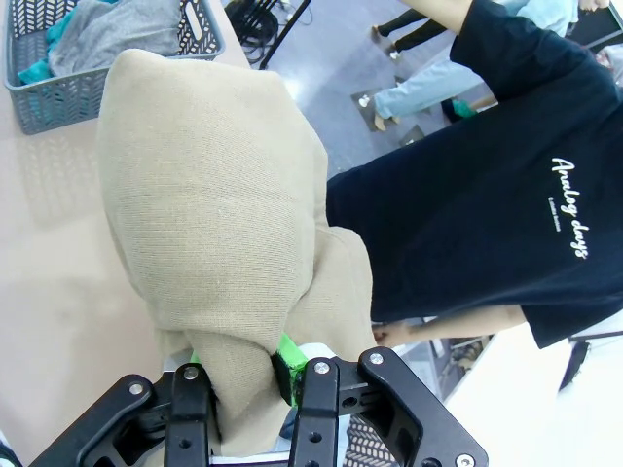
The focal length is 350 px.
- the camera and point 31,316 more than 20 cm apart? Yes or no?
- yes
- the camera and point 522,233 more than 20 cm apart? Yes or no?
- yes
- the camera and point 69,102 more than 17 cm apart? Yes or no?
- yes
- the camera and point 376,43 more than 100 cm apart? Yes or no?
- yes
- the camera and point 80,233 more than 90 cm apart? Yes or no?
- no
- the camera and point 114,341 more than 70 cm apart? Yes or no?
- no
